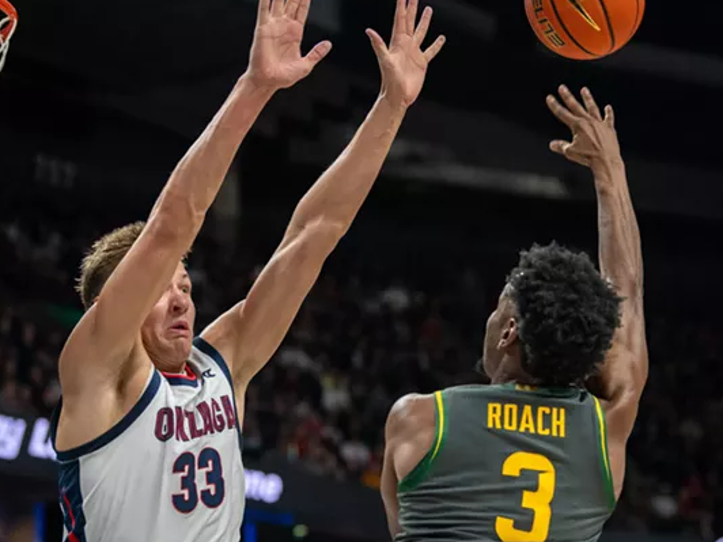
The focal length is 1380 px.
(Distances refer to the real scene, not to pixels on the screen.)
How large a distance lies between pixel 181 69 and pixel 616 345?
42.8 ft

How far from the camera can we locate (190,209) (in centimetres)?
295

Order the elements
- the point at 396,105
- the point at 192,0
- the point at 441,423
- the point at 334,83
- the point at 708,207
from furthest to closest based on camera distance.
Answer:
1. the point at 708,207
2. the point at 334,83
3. the point at 192,0
4. the point at 396,105
5. the point at 441,423

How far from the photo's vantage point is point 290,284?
342 centimetres

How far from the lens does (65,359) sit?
9.59 ft

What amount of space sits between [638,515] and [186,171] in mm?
12221

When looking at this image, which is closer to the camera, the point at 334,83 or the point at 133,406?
the point at 133,406

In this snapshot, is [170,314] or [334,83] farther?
[334,83]

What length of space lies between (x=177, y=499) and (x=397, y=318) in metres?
13.9

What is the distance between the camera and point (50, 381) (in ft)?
36.6

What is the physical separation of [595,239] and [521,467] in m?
17.7

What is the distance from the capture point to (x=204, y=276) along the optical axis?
14728mm

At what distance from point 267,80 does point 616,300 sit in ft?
3.01

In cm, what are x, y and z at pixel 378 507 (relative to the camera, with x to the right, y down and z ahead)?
(16, 218, 1271)

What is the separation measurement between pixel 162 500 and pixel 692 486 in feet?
41.7

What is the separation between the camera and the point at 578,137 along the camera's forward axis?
3.71 m

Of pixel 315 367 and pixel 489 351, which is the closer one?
pixel 489 351

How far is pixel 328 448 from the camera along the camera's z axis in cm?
1302

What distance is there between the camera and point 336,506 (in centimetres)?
1239

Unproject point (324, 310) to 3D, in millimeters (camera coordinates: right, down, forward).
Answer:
(-429, 452, 15854)

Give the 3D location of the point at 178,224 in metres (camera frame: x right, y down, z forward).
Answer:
(-0.39, -0.10, 2.93)

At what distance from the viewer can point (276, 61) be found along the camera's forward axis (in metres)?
3.14

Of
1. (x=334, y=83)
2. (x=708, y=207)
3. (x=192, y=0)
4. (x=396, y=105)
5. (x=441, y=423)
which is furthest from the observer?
(x=708, y=207)
